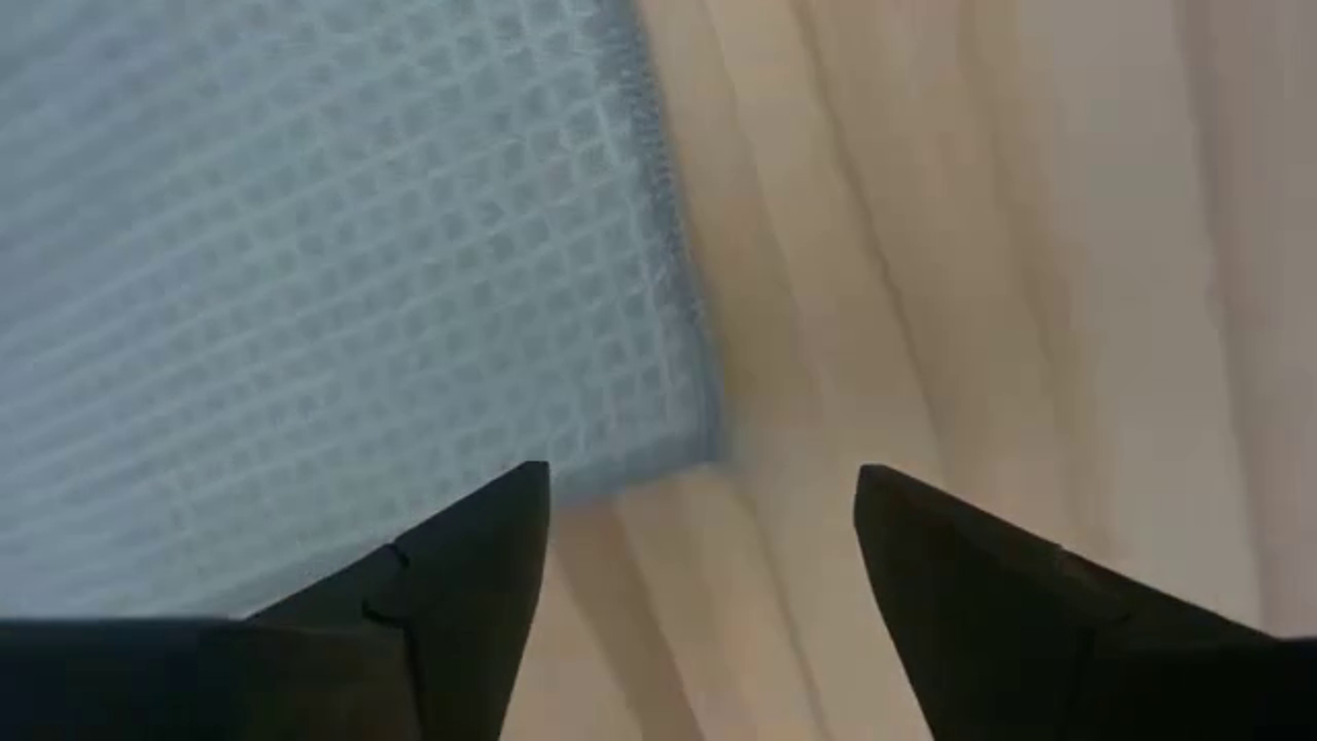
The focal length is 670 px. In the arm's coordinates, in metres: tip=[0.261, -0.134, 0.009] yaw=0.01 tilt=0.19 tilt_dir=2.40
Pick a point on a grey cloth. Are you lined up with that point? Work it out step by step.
Grey cloth: at (350, 301)
Spot straight below the gripper: (726, 437)
Offset right in the image: about -0.077 m
Offset up in the image: about 0.027 m
Image right, in the arm's axes = (cos(yaw), sin(yaw)) = (cos(0.01), sin(0.01)) = (1.000, 0.010)
Image up, in the arm's axes = (-sin(yaw), cos(yaw)) = (-0.010, 1.000)
Move = offset right * image right + offset up * image up = -0.077 * (1.000, 0.010) + 0.027 * (-0.010, 1.000) = (-0.077, 0.026) m
New position = tip + move = (0.261, -0.134) + (-0.077, 0.026) = (0.184, -0.108) m
Length of the move = sqrt((-0.077)^2 + 0.026^2) = 0.081 m
Lined up (within 0.02 m)? 0.081 >= 0.02, so no
